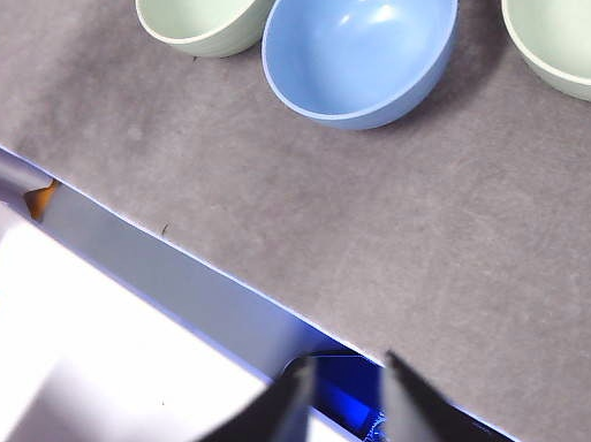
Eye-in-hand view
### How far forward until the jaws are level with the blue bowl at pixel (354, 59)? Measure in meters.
0.306

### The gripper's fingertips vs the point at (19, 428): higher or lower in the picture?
higher

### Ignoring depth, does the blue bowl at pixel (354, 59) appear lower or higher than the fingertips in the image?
higher

